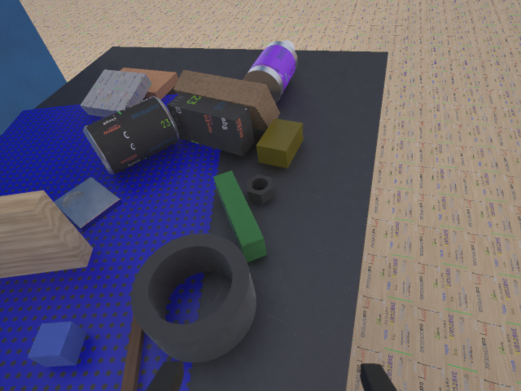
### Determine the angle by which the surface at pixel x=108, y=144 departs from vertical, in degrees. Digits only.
36

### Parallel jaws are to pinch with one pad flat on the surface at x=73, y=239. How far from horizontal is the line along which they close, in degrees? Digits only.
0

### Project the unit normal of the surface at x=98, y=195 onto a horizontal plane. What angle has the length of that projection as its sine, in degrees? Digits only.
0

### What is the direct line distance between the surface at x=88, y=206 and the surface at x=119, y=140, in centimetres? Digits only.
9.5

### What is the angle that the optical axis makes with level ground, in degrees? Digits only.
47

